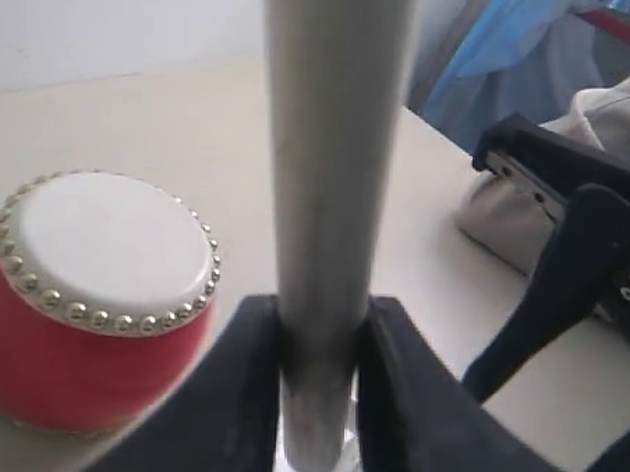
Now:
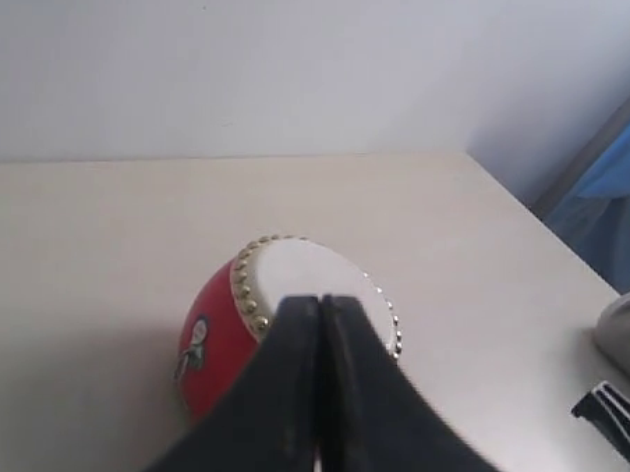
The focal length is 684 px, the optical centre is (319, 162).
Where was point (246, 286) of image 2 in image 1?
[10, 242]
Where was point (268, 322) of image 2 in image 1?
[38, 280]
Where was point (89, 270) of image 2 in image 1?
out of view
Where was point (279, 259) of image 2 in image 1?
[58, 203]
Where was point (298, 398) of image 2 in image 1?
on the gripper
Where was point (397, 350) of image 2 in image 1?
[214, 277]
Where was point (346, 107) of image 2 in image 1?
[171, 15]
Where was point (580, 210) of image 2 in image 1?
[458, 91]
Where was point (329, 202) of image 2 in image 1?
[166, 123]
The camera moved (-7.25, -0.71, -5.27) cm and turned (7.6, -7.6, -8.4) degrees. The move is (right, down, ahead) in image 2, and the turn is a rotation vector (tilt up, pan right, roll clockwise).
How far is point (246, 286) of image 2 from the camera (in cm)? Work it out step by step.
Match in image 1: (10, 242)
Lens distortion: small
Without the rotation = (10, 242) rotated by (-7.6, 7.6, 8.4) degrees = (94, 291)
Disparity in x = 94 - 246 = -152 px
Pixels from centre = 94 - 319 = -225 px
Depth = (focal length * move right - pixels from centre * move ahead) / disparity = (684 * (-7.25) - (-225) * (-5.27)) / (-152) = (-4959 - 1185.75) / (-152) = -6144.75 / (-152) = 40.4 cm
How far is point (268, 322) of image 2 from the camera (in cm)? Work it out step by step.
Match in image 1: (38, 280)
Lens distortion: small
Without the rotation = (38, 280) rotated by (-7.6, 7.6, 8.4) degrees = (113, 333)
Disparity in x = 113 - 268 = -155 px
Pixels from centre = 113 - 319 = -206 px
Depth = (focal length * move right - pixels from centre * move ahead) / disparity = (684 * (-7.25) - (-206) * (-5.27)) / (-155) = (-4959 - 1085.62) / (-155) = -6044.62 / (-155) = 39.0 cm
